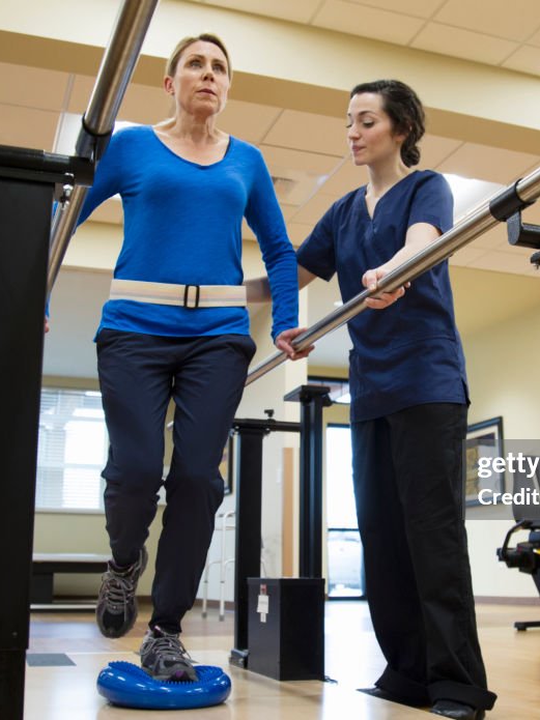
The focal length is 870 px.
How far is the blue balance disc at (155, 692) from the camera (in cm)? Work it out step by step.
Edges: (96, 683), (231, 690)
True size: about 24.5 cm
Apparent size = sqrt((231 - 96)^2 + (690 - 683)^2) = 135 px
Depth = focal length * true size / apparent size = 870 * 24.5 / 135 = 157.9 cm
